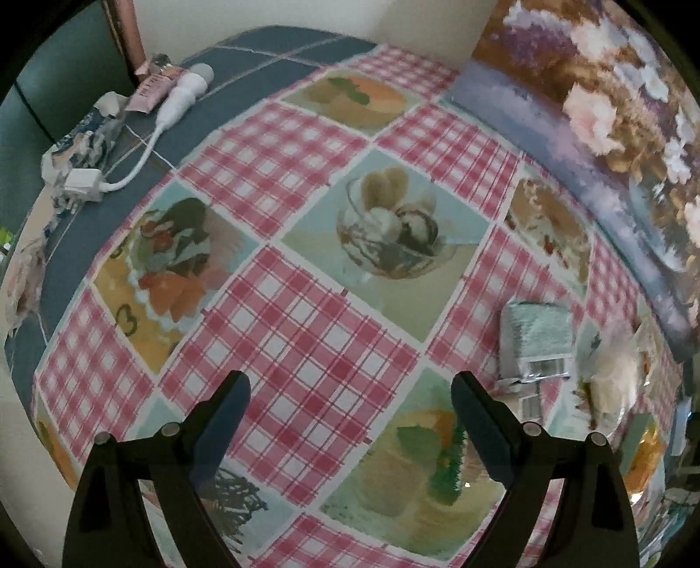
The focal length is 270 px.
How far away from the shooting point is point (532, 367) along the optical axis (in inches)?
5.34

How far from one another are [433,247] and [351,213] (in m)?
0.062

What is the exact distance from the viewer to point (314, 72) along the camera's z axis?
9.33 inches

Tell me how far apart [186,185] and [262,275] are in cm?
11.5

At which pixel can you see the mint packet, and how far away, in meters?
(535, 336), 0.140 meters

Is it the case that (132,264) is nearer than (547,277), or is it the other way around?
(132,264)

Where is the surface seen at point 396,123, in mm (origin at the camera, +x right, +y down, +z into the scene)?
(46, -169, 214)

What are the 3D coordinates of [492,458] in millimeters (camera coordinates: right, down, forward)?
(48, 53, 68)

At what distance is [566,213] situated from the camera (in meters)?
0.208

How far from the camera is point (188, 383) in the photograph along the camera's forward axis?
0.461 feet

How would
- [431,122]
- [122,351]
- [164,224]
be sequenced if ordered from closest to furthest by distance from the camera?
[122,351]
[164,224]
[431,122]

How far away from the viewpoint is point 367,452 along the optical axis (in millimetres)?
139

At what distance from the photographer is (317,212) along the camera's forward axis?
0.179 m

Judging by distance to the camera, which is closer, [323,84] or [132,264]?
[132,264]

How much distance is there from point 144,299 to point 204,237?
0.065 meters

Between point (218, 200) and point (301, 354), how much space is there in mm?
131

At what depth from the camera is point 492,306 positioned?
17.1 cm

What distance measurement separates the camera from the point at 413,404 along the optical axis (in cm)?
14.9
